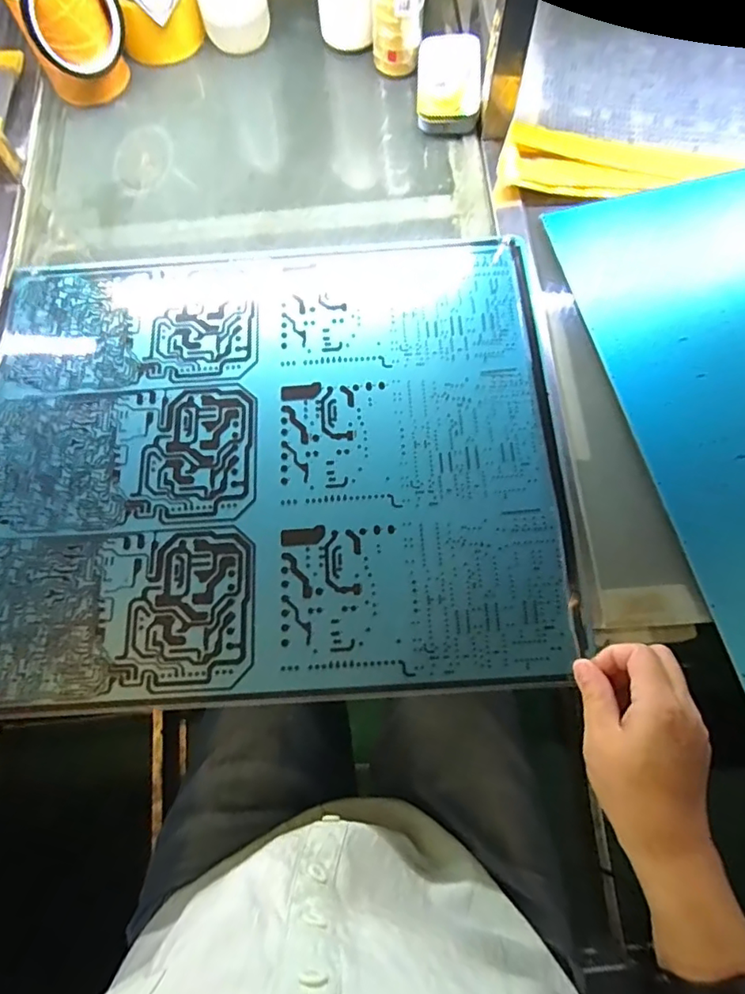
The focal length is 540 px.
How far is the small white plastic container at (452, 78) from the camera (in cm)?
57.0
